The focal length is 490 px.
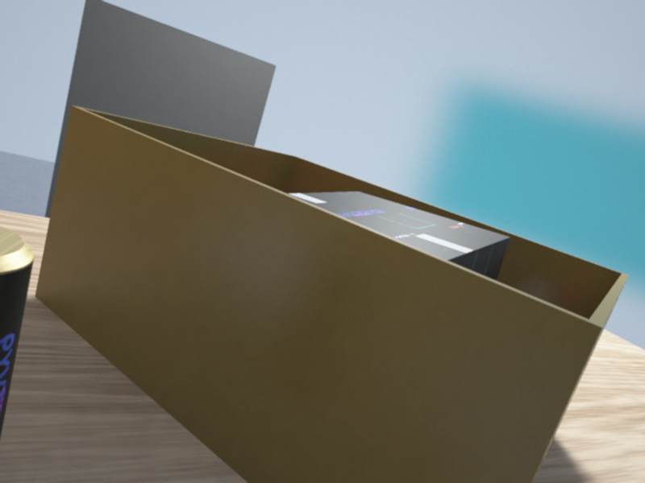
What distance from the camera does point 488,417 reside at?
0.21 meters

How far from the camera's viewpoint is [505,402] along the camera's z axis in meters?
0.21

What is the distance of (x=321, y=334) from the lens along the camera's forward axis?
262mm

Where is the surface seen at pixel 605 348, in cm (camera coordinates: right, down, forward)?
(50.0, 18.9, 86.5)

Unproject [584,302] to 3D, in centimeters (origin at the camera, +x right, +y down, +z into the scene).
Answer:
(24.3, 5.6, 45.4)

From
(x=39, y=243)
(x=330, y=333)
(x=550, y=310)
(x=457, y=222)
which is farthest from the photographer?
(x=39, y=243)

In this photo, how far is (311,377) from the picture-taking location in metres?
0.27

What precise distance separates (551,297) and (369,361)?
29.7 cm

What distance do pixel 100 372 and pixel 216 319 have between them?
0.12 meters

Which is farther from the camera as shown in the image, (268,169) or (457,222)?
(268,169)

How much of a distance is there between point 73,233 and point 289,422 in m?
0.24

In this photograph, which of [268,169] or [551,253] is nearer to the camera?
[551,253]

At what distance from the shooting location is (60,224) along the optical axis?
1.331ft

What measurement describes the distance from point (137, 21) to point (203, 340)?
1.62 m

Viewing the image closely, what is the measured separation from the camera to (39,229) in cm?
59.0

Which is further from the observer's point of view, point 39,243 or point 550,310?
point 39,243

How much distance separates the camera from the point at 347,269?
253 millimetres

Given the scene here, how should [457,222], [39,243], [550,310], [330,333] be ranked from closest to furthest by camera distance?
[550,310]
[330,333]
[457,222]
[39,243]

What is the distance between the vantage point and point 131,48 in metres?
1.64

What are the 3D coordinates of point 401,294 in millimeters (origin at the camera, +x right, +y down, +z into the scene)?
(38, 25, 236)

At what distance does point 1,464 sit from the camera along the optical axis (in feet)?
0.83

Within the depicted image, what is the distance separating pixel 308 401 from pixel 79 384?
0.17 metres

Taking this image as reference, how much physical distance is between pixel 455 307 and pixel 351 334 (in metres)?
0.06
